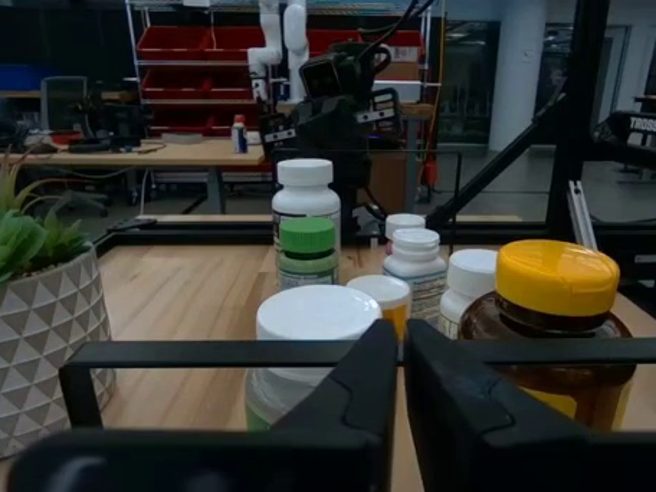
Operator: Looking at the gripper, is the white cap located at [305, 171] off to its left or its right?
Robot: Left.
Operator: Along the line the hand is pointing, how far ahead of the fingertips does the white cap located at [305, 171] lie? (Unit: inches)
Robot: About 12.9 in.
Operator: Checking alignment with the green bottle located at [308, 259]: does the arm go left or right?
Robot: Left.
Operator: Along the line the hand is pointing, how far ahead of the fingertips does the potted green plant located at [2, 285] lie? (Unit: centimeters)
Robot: About 16.8 cm.
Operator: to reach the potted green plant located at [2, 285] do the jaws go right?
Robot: No.
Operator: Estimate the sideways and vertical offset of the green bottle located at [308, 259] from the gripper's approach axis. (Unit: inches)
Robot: Left by 2.1 in and down by 2.5 in.
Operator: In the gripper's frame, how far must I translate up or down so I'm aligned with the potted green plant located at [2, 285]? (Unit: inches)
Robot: Down by 2.2 in.
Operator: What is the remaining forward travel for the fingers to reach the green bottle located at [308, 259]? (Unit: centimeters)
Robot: About 23.8 cm.
